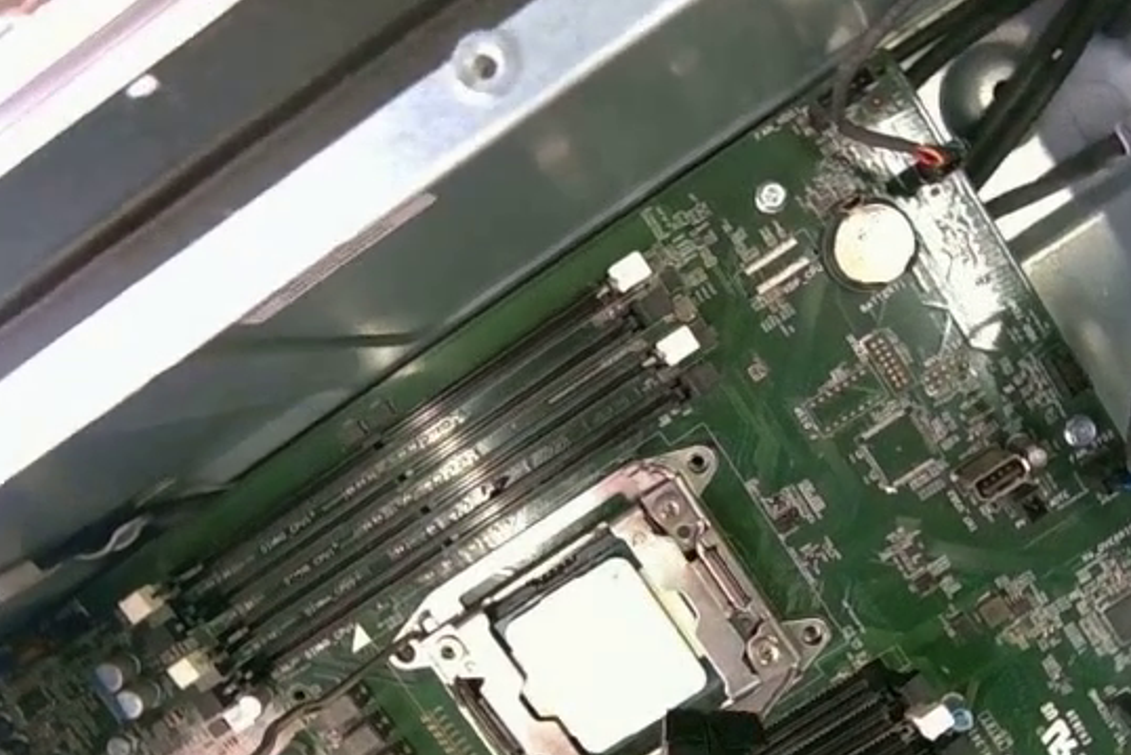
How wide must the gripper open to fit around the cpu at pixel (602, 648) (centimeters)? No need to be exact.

Close to 4cm.

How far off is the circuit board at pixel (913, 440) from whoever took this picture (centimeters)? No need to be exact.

22cm or so.

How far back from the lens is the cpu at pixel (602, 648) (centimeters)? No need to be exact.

About 22cm.

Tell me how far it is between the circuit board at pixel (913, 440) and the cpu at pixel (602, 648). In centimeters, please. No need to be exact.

I'd say 10cm.

